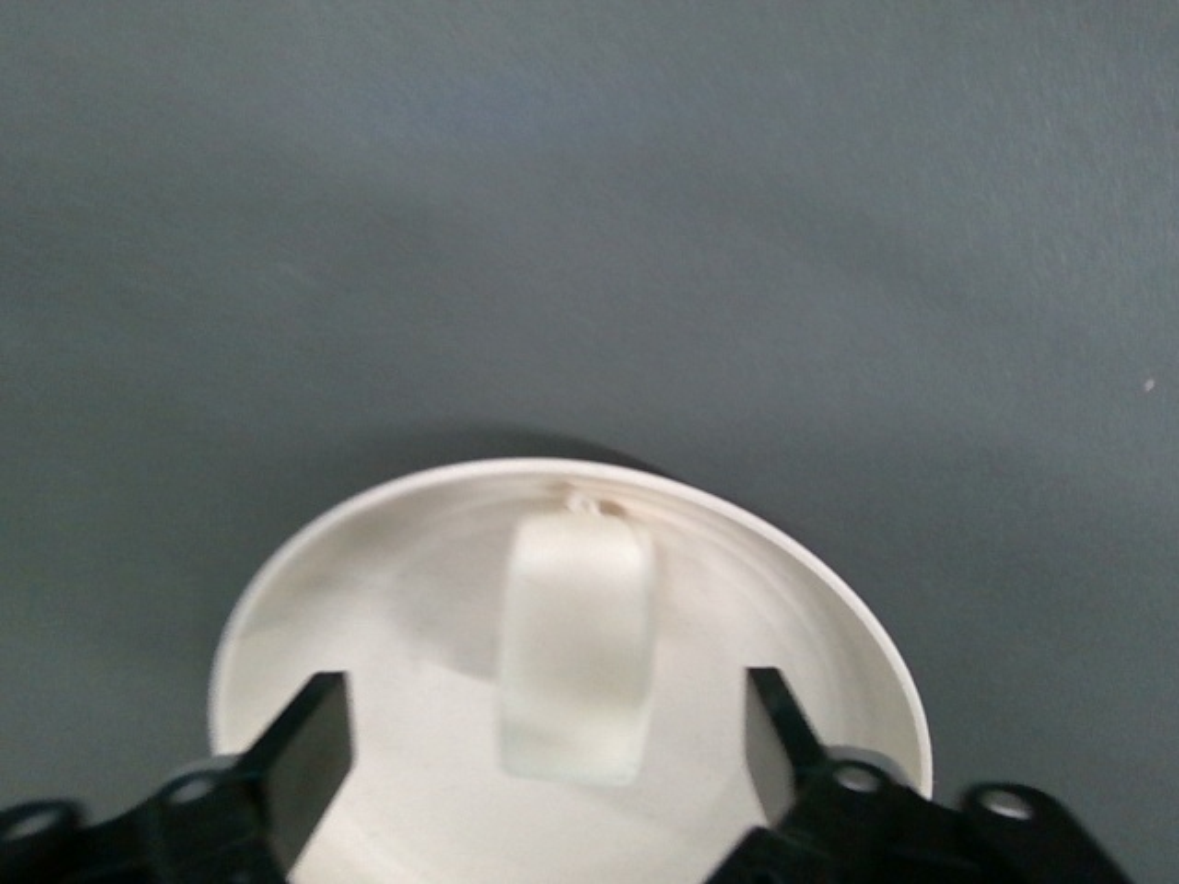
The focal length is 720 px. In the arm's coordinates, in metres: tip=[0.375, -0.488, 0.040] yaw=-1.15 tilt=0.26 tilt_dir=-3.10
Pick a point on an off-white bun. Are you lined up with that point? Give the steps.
Off-white bun: pixel (577, 647)
Spot straight below the gripper: (561, 671)
Offset right in the picture ≈ 0.003 m
Offset up in the picture ≈ 0.005 m
Picture right, in the arm's axes = (cos(yaw), sin(yaw)) = (cos(-1.15), sin(-1.15)) = (0.408, -0.913)
Picture up, in the arm's axes = (-sin(yaw), cos(yaw)) = (0.913, 0.408)
Move = offset right × picture right + offset up × picture up = 0.003 × (0.408, -0.913) + 0.005 × (0.913, 0.408) = (0.006, -0.001) m
Goal = tip + move = (0.375, -0.488) + (0.006, -0.001) = (0.381, -0.489) m
Distance to move = √(0.006² + (-0.001)²) = 0.006 m
Lined up (within 0.02 m)? 0.006 < 0.02, so yes
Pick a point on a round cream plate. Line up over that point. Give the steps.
Round cream plate: pixel (369, 573)
Spot straight below the gripper: (561, 671)
Offset right in the picture ≈ -0.058 m
Offset up in the picture ≈ 0.014 m
Picture right, in the arm's axes = (cos(yaw), sin(yaw)) = (cos(-1.15), sin(-1.15)) = (0.408, -0.913)
Picture up, in the arm's axes = (-sin(yaw), cos(yaw)) = (0.913, 0.408)
Move = offset right × picture right + offset up × picture up = -0.058 × (0.408, -0.913) + 0.014 × (0.913, 0.408) = (-0.011, 0.059) m
Goal = tip + move = (0.375, -0.488) + (-0.011, 0.059) = (0.364, -0.429) m
Distance to move = √((-0.011)² + 0.059²) = 0.060 m
Already lined up (within 0.02 m)? 0.060 ≥ 0.02, so no
